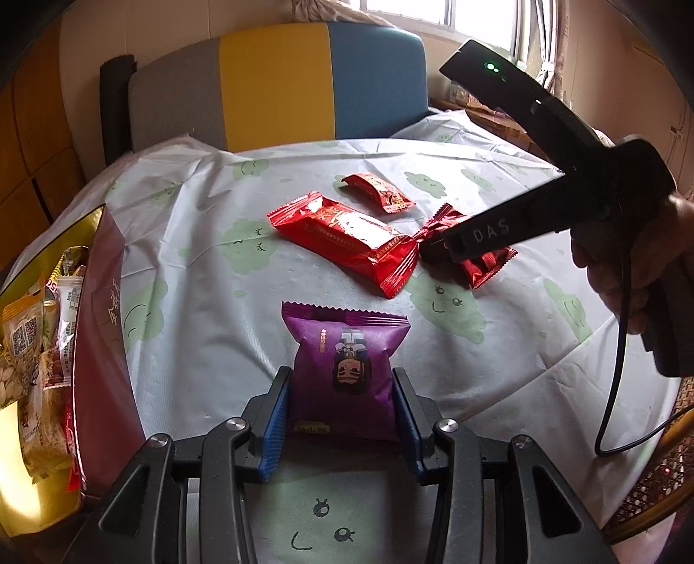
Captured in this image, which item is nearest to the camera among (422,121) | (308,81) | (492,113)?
(308,81)

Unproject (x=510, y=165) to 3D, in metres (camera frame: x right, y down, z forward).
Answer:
(0.324, -0.263, 0.384)

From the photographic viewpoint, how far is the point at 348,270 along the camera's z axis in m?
0.178

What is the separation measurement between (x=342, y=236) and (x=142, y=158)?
46.4 centimetres

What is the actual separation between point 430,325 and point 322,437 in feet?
0.286

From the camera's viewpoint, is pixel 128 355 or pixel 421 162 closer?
pixel 128 355

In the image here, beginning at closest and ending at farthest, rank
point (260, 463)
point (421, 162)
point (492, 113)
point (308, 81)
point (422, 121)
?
point (260, 463)
point (421, 162)
point (308, 81)
point (422, 121)
point (492, 113)

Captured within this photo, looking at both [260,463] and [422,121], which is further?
[422,121]

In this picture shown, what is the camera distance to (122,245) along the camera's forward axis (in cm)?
19.5

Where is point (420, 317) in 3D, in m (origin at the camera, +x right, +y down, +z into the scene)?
(0.047, 0.009, 0.153)

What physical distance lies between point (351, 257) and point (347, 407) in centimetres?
10.9

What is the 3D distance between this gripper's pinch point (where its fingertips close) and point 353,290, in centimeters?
5.6

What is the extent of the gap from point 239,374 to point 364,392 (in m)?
0.068

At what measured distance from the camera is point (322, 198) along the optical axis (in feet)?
0.733

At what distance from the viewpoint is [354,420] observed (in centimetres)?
9.4

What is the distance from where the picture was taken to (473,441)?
0.212ft

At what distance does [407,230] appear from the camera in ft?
0.706

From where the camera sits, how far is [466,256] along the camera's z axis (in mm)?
120

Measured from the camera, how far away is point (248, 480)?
2.39 inches

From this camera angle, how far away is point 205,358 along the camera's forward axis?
0.132 meters

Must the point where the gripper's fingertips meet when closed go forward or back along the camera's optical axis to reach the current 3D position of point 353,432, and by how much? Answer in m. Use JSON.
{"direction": "back", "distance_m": 0.036}

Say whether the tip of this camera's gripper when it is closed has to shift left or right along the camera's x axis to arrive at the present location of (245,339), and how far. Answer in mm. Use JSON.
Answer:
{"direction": "left", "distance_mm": 52}

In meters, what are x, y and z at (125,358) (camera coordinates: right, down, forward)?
(-0.136, 0.035, 0.125)

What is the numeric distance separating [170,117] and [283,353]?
38.49 inches

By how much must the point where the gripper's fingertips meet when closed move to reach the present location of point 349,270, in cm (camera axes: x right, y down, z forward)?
(0.6, -5.7, 4.7)

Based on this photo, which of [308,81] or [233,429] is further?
[308,81]
